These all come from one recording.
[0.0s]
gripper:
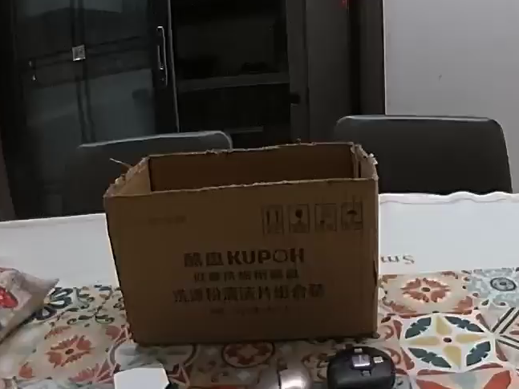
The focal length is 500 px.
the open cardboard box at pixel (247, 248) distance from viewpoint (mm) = 396
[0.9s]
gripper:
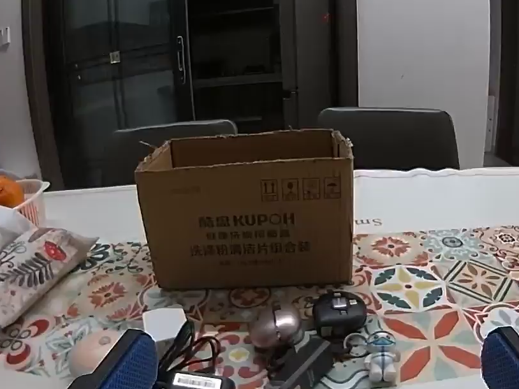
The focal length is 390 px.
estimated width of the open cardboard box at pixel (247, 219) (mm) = 223
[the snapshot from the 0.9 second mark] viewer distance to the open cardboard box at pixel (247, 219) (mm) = 398
